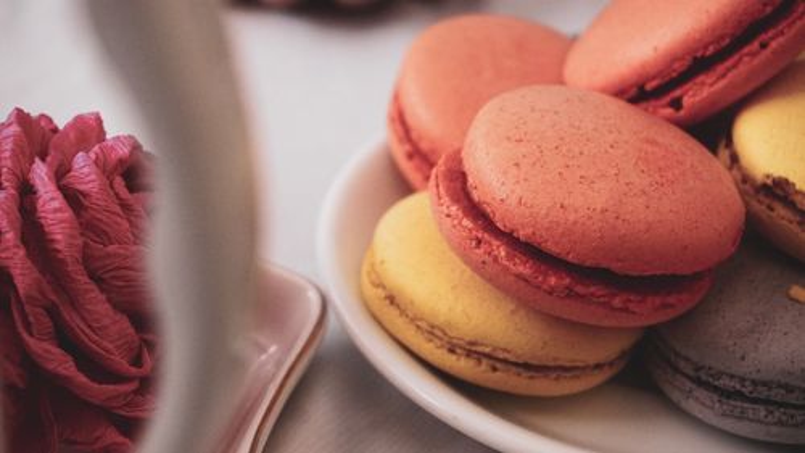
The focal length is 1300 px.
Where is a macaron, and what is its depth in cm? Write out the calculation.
Pixel: (588, 208)
Edge pixels: (437, 166), (733, 250)
Size in the image = √((733 - 437)² + (250 - 166)²) = 308 px
Physical size ≈ 4.5 cm
Distance from the camera = focal length · physical size / size in the image = 1300 · 4.5 / 308 = 19.0 cm
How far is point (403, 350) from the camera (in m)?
0.201
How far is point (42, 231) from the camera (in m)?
0.166
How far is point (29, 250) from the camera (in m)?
0.165
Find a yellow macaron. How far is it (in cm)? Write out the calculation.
Pixel: (477, 315)
Edge pixels: (367, 253), (599, 382)
Size in the image = √((599 - 367)² + (382 - 253)²) = 265 px
Physical size ≈ 4.0 cm
Distance from the camera = focal length · physical size / size in the image = 1300 · 4.0 / 265 = 19.6 cm
